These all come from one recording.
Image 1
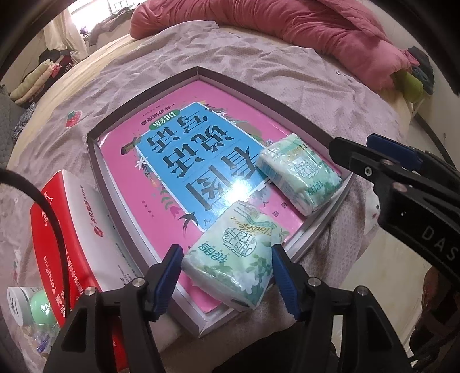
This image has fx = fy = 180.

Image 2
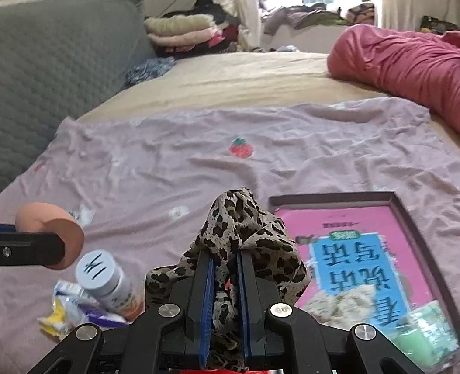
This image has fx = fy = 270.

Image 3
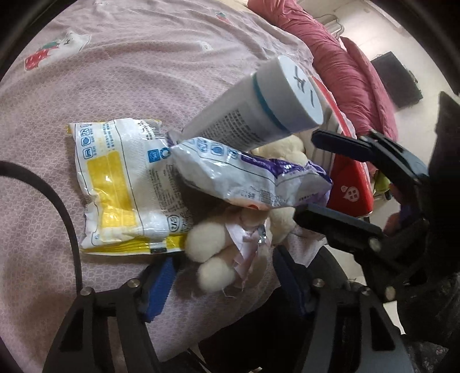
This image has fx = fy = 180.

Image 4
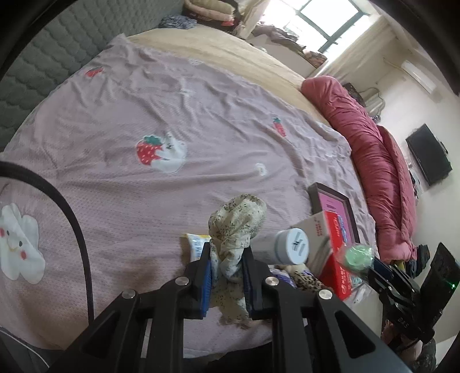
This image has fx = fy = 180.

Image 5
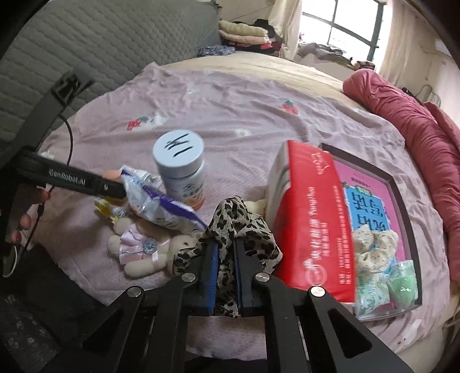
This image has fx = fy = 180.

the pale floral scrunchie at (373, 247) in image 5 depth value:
15.9 cm
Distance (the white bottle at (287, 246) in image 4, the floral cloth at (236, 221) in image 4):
12.3 cm
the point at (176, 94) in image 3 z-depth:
14.3 cm
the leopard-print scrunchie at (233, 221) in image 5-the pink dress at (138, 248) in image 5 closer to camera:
The leopard-print scrunchie
